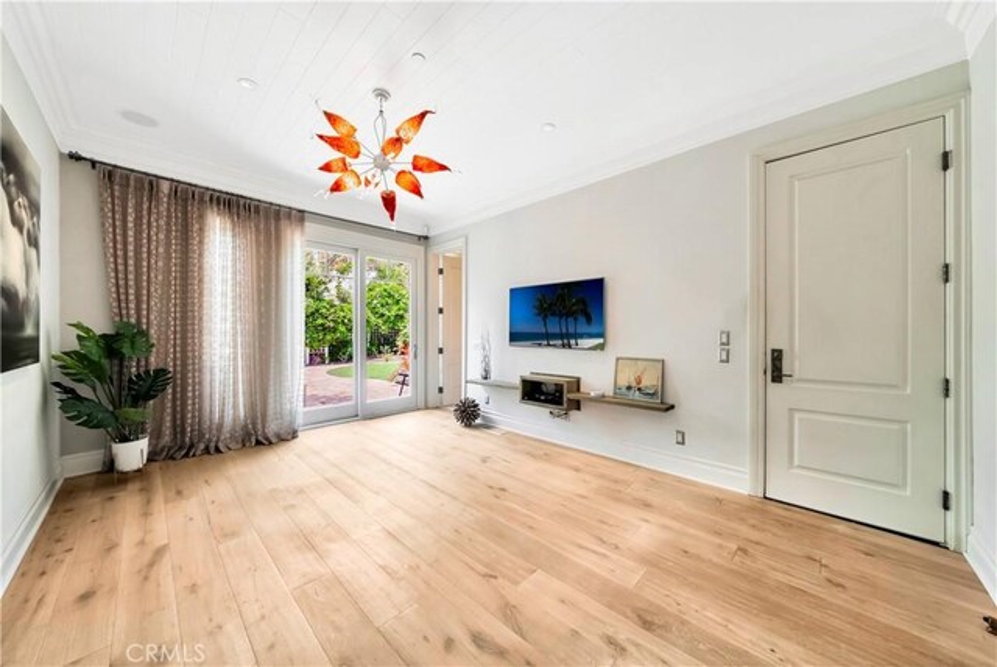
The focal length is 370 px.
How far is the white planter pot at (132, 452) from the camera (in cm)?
301.0
